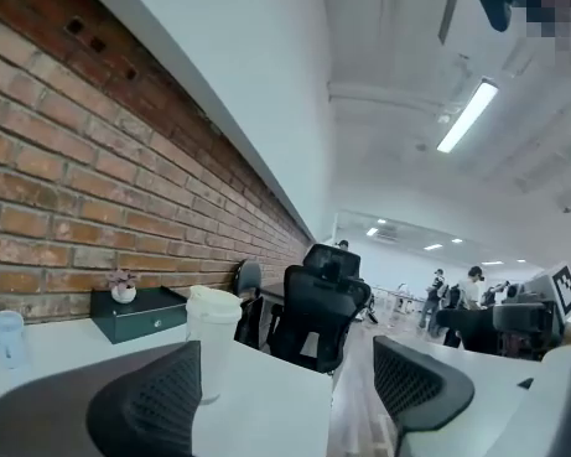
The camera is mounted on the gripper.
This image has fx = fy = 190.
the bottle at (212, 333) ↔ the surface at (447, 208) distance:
384 centimeters
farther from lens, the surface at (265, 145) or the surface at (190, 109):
the surface at (265, 145)
